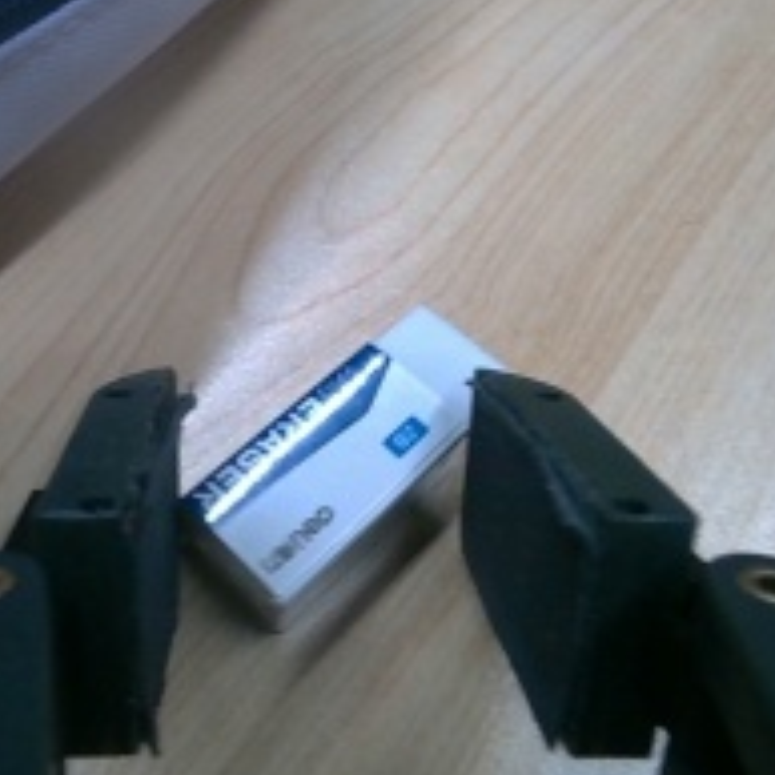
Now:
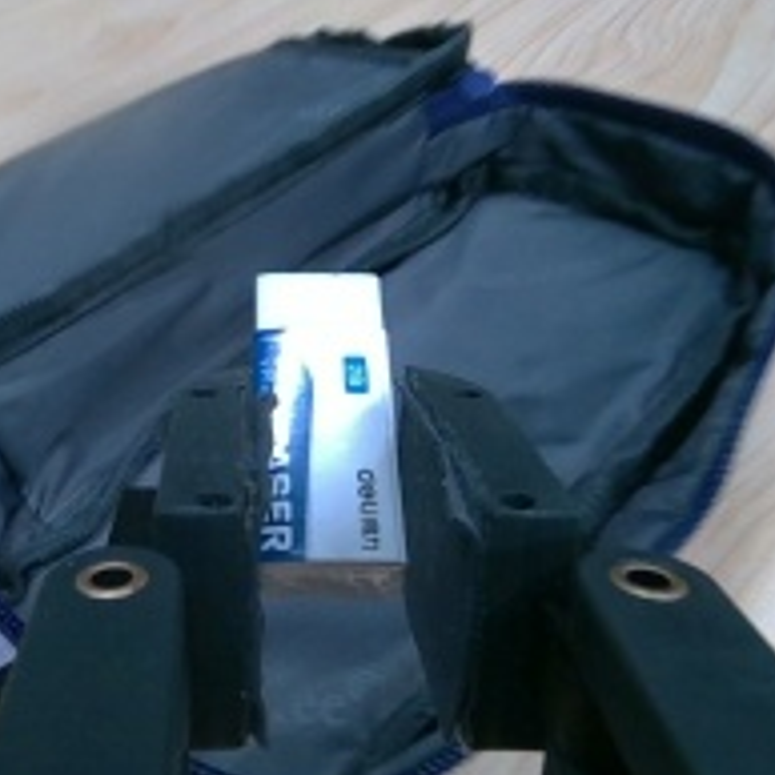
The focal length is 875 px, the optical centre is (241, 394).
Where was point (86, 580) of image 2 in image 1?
on the gripper
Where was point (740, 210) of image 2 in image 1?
out of view
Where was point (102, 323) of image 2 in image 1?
out of view
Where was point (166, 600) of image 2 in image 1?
on the gripper
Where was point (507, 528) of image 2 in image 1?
on the gripper
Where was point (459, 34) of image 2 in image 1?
out of view
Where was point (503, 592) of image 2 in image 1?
on the gripper
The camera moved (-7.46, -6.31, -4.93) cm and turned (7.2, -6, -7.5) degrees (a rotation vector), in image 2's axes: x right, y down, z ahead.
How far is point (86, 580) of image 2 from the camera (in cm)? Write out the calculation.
Match in image 1: it moves with the camera, so can't triangulate
Depth ≈ 7.1 cm
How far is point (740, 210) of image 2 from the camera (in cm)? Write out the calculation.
Match in image 1: out of view, so can't triangulate
Depth ≈ 22.5 cm
